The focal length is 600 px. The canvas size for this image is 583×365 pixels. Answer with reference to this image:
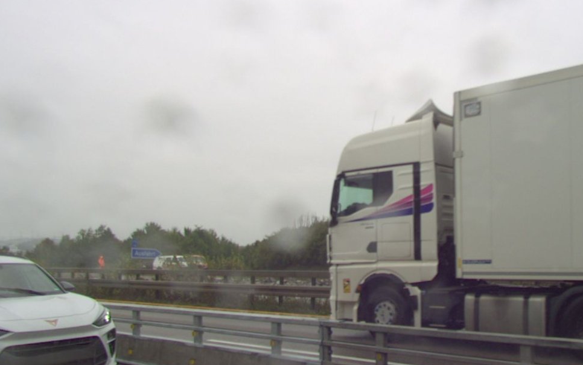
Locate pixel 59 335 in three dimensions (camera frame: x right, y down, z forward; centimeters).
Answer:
(-283, 183, 756)

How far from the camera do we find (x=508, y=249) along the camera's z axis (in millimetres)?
8592

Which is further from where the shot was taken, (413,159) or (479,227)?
(413,159)

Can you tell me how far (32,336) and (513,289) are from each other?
21.1 feet

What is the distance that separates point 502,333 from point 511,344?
31 centimetres

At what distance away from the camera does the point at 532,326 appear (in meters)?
8.02

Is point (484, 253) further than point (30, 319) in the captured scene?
Yes

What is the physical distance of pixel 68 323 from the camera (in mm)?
7688

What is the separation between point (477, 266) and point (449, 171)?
5.10 ft

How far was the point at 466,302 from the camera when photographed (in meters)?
8.93

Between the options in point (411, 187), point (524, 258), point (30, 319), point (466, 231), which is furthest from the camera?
point (411, 187)

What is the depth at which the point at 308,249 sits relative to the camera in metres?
57.3

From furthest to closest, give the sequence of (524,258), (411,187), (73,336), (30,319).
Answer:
(411,187), (524,258), (73,336), (30,319)

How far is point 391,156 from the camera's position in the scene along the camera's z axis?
1009 centimetres

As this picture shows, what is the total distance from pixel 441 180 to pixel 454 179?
51 cm

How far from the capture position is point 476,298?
874 centimetres

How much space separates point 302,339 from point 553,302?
15.8ft

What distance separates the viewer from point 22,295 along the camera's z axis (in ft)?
27.1

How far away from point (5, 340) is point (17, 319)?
264mm

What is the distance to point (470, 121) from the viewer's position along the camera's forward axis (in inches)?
369

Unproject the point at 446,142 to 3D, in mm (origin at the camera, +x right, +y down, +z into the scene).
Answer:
(2502, -628, 9602)

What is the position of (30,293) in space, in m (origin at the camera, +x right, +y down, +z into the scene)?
(-3.49, 1.46, 8.37)

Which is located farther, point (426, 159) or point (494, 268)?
point (426, 159)
